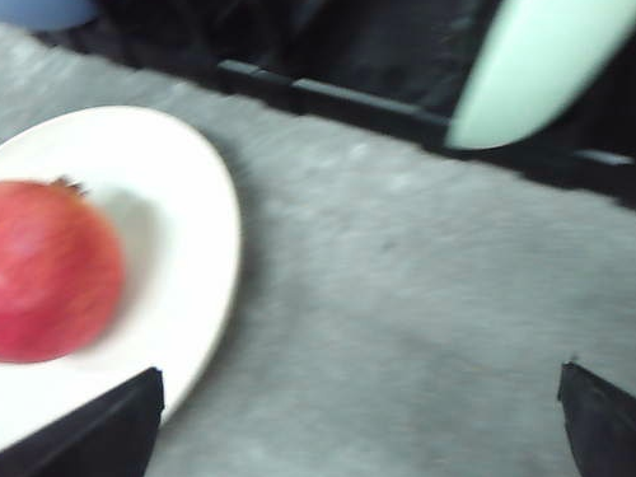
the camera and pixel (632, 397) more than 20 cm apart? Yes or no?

no

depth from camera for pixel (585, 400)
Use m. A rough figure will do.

about 0.10 m

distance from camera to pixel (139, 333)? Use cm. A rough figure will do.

about 28 cm

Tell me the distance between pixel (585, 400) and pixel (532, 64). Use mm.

about 82 mm

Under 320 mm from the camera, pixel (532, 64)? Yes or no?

yes

